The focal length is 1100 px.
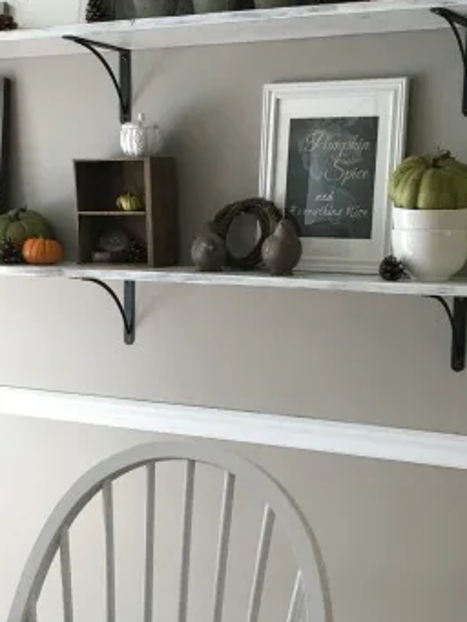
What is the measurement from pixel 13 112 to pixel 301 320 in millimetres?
823

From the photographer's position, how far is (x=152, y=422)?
2379 millimetres

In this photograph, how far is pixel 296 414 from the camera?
7.39ft

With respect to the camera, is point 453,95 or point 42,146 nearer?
point 453,95

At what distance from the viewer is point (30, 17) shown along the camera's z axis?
2.36 meters

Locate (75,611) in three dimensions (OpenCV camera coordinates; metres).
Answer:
(-0.36, 0.69, 2.50)

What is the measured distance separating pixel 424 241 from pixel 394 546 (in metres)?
0.65

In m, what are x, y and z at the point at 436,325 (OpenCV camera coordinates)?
(0.39, 0.03, 2.12)

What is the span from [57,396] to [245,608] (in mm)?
627

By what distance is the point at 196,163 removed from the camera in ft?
7.54

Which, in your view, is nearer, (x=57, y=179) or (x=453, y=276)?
(x=453, y=276)

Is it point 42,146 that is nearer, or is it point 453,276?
point 453,276

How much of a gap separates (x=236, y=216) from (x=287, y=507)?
85 centimetres

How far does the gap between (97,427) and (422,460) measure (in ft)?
2.43

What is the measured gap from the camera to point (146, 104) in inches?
92.1

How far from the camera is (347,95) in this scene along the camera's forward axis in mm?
2145

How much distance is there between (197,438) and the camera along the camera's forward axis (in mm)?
2353

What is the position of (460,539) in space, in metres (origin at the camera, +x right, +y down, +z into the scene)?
(0.44, 0.44, 2.14)

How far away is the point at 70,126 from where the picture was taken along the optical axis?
242 centimetres

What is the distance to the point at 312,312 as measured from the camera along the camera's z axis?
2230 millimetres

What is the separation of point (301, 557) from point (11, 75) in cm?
147
